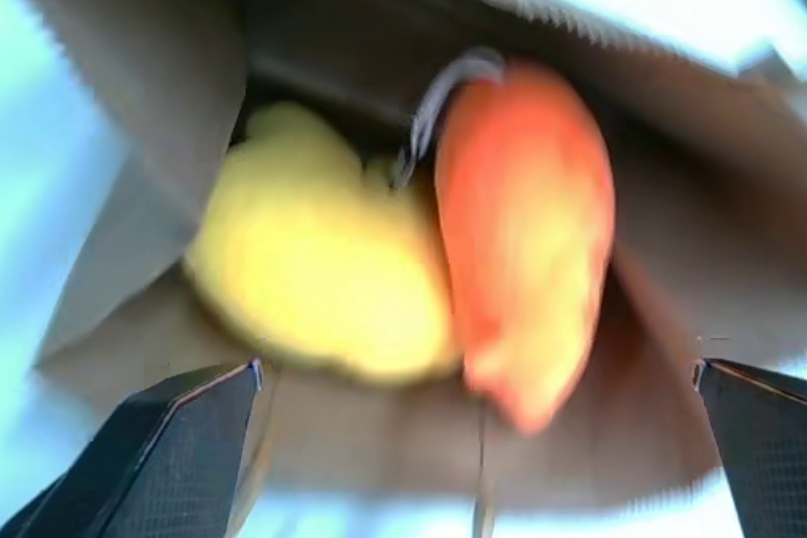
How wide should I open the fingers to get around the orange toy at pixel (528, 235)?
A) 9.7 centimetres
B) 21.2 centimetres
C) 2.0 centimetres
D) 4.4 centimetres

D)

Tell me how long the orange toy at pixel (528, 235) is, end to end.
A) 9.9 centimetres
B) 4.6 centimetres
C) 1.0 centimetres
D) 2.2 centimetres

A)

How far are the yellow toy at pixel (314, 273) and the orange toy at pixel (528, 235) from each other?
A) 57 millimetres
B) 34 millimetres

A)

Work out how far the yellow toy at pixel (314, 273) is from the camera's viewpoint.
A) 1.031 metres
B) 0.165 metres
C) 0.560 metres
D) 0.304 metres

B)

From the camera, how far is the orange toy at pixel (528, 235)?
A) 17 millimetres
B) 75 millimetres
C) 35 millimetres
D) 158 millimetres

D)

